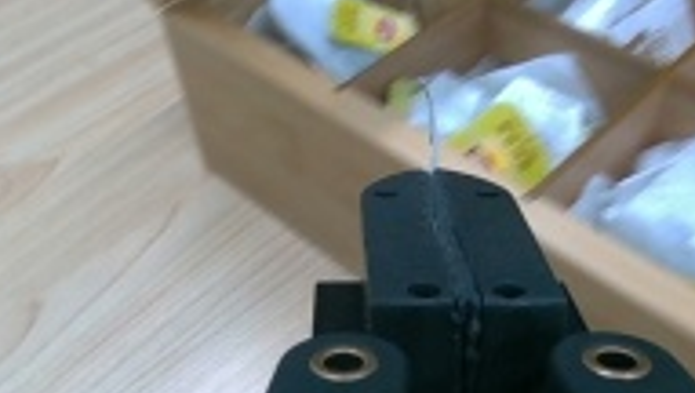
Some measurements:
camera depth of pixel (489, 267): 9.3cm
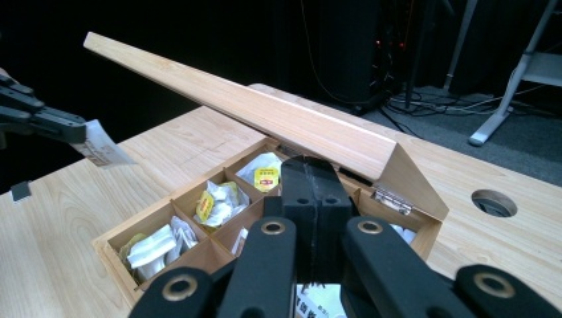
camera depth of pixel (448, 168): 42.1cm
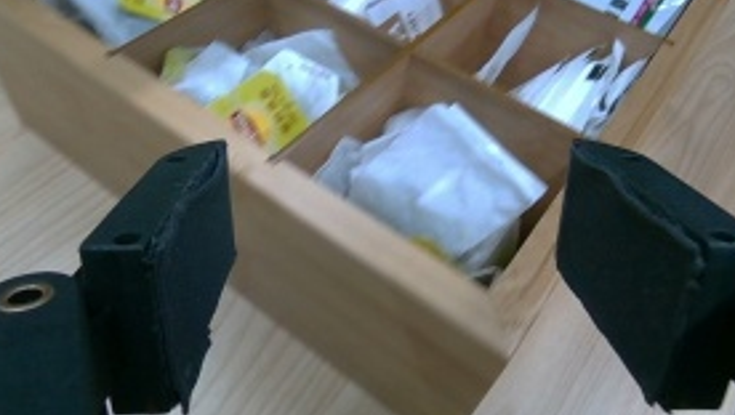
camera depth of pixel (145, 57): 18.8cm
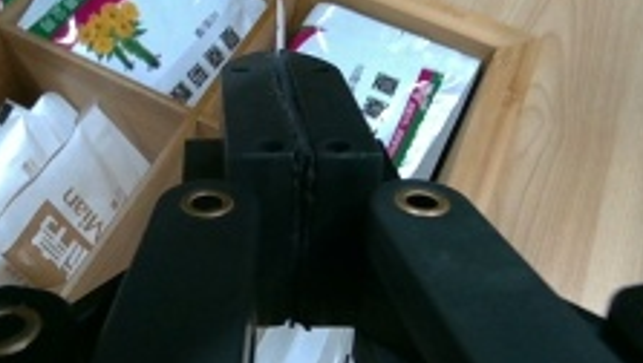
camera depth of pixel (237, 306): 6.2cm
